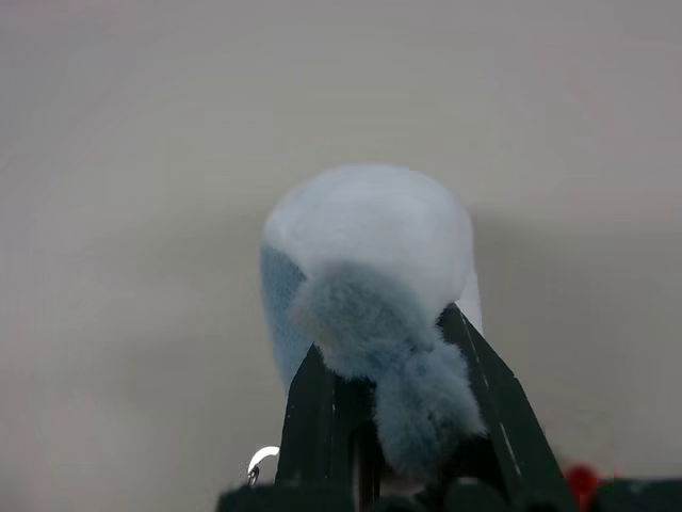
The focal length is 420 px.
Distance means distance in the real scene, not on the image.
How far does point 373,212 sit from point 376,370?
3.1 centimetres

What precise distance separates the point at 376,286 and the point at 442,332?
0.015 m

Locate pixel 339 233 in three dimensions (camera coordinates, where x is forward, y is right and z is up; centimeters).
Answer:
(7.9, 0.1, 0.4)

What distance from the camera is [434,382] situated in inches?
2.40

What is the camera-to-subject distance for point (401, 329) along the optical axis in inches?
2.56

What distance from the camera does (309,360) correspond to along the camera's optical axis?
0.068m

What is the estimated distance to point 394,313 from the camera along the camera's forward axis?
6.6 cm

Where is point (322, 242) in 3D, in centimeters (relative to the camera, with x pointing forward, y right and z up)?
(7.8, -0.2, 0.2)

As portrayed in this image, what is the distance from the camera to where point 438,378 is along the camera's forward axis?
0.061m

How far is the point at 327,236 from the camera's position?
0.260ft

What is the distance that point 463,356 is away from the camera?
0.066 meters

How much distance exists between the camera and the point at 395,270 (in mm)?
73

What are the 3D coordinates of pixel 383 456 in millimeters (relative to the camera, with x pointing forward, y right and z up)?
(62, 7, -29)

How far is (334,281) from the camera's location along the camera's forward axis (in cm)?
6.8
